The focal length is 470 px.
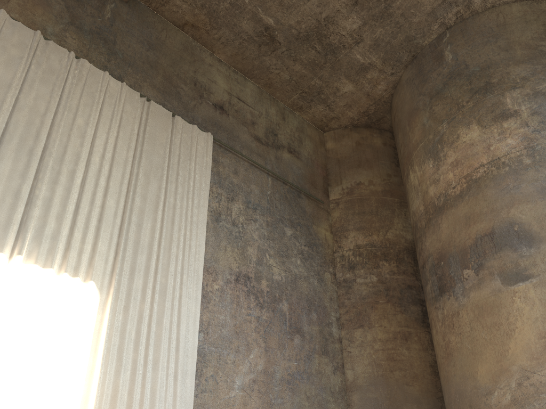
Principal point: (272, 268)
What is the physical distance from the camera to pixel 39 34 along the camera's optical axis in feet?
26.1

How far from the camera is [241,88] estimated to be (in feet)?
39.0

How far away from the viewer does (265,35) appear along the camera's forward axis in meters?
11.2

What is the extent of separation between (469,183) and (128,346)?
7.04 metres

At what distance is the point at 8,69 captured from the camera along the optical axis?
7.35 m

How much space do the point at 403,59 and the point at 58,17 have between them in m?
7.94

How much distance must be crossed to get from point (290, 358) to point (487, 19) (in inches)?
344

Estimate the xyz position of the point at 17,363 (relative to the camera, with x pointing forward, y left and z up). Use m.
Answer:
(5.86, 3.20, -1.20)

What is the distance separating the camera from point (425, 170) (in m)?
10.5

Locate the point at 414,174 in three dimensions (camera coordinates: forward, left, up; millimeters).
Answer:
(11027, -3331, 2200)

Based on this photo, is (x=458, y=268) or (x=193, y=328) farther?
(x=458, y=268)

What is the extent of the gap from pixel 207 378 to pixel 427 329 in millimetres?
5555

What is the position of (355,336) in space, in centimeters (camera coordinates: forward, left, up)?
(1068, -189, -156)

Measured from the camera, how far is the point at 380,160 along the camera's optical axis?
1321 centimetres

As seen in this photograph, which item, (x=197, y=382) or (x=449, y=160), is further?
(x=449, y=160)

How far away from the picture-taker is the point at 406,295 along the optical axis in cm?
1114

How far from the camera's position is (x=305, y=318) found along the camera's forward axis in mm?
10166

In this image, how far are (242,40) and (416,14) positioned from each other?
13.4ft

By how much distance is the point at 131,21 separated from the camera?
10.0 metres

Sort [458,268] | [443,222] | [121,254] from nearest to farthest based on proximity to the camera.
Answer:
[121,254]
[458,268]
[443,222]

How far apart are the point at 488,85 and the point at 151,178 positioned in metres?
7.18

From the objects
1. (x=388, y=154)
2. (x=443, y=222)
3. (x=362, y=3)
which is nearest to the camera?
(x=443, y=222)

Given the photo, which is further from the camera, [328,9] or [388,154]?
[388,154]
